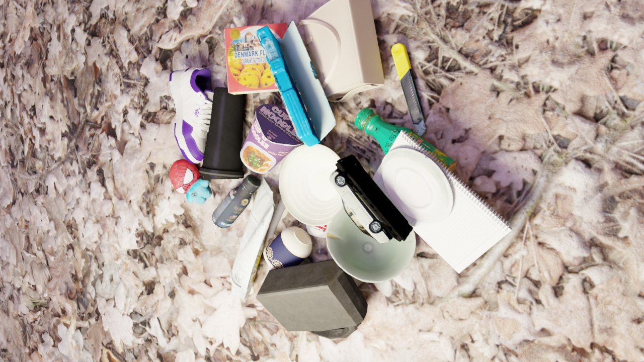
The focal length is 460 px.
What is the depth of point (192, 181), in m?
1.174
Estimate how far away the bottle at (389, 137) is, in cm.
88.5
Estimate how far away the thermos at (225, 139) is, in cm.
110.1
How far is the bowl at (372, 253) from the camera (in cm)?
93.5
